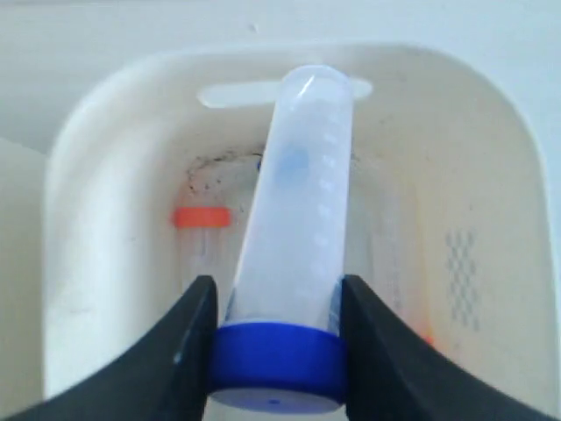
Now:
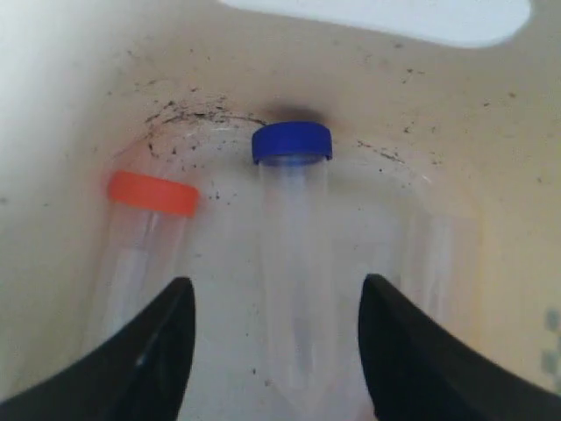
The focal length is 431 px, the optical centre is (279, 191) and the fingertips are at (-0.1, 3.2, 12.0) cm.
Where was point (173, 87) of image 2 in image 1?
[197, 150]
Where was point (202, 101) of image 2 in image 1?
[216, 151]
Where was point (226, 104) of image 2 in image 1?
[233, 149]
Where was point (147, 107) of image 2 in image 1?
[184, 165]
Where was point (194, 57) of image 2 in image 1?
[202, 135]
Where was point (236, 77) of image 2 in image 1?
[234, 136]
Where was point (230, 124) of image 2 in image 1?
[239, 160]
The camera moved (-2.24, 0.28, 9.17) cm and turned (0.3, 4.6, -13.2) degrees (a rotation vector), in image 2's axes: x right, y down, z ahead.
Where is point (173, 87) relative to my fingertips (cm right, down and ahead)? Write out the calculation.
Match in image 1: (197, 150)
Lens distortion: small
Corrected for the turn = (197, 150) rotated by (-0.3, -4.6, 13.2) degrees = (172, 130)
Disparity in y = 130 - 87 = 43 px
Pixels from centre = 130 - 191 = -61 px
Depth = (focal length · move down - pixels from centre · move ahead) / disparity = (431 · 0.28 - (-61) · 9.17) / 43 = (120.68 - (-559.37)) / 43 = 680.05 / 43 = 15.8 cm
Right of the camera = (x - centre x) · depth / focal length = (173 - 279) · 15.8 / 431 = -3.9 cm
Down from the camera = (y - centre y) · depth / focal length = (87 - 191) · 15.8 / 431 = -3.8 cm
From the fingertips = (right, down, depth) - fingertips = (-3.9, -3.8, 15.8) - (-0.1, 3.2, 12.0) = (-3.8, -7.0, 3.8) cm
Between the fingers? no
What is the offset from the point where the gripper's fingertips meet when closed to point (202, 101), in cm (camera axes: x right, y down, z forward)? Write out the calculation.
Match in image 1: (216, 151)
Lens distortion: small
Corrected for the turn = (216, 151) rotated by (-0.3, -4.6, 13.2) degrees = (191, 135)
Disparity in y = 135 - 101 = 34 px
Pixels from centre = 135 - 191 = -56 px
Depth = (focal length · move down - pixels from centre · move ahead) / disparity = (431 · 0.28 - (-56) · 9.17) / 34 = (120.68 - (-513.52)) / 34 = 634.2 / 34 = 18.7 cm
Right of the camera = (x - centre x) · depth / focal length = (202 - 279) · 18.7 / 431 = -3.3 cm
Down from the camera = (y - centre y) · depth / focal length = (101 - 191) · 18.7 / 431 = -3.9 cm
From the fingertips = (right, down, depth) - fingertips = (-3.3, -3.9, 18.7) - (-0.1, 3.2, 12.0) = (-3.2, -7.1, 6.7) cm
Between the fingers? no
